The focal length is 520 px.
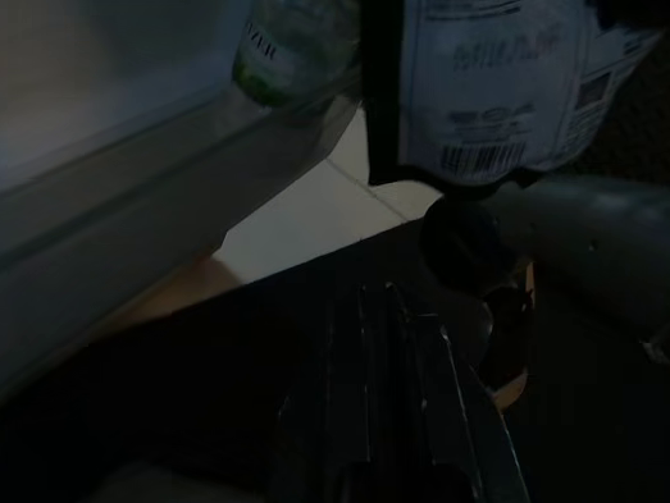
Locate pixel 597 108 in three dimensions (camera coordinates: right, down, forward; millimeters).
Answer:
(111, -61, 219)

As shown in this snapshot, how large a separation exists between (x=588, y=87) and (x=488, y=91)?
0.045 metres

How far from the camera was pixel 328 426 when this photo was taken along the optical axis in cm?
7.1

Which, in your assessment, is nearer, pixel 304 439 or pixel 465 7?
pixel 304 439

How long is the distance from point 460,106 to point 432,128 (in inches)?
0.56

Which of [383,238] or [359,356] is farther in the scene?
[383,238]

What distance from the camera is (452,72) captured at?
7.52 inches

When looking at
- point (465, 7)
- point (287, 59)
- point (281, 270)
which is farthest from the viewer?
point (281, 270)

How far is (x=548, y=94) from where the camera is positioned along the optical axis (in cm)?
20.1

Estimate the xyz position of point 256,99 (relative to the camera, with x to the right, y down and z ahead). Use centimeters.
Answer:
(-3.9, -7.6, 26.1)

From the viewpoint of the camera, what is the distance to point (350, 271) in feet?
2.376

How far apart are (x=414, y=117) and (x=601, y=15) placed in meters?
0.075

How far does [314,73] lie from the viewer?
24.7 centimetres

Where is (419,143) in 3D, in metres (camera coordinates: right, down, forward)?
(0.035, -0.045, 0.217)

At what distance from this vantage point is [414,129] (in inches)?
8.31

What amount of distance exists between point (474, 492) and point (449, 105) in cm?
16.4

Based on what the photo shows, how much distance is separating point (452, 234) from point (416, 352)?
32.2cm

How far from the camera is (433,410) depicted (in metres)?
0.072

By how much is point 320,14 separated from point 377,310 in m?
0.169

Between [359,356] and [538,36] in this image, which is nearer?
[359,356]

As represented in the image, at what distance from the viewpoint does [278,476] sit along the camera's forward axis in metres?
0.067

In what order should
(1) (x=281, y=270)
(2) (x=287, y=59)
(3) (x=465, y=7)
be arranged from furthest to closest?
1. (1) (x=281, y=270)
2. (2) (x=287, y=59)
3. (3) (x=465, y=7)

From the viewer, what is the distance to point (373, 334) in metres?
0.088
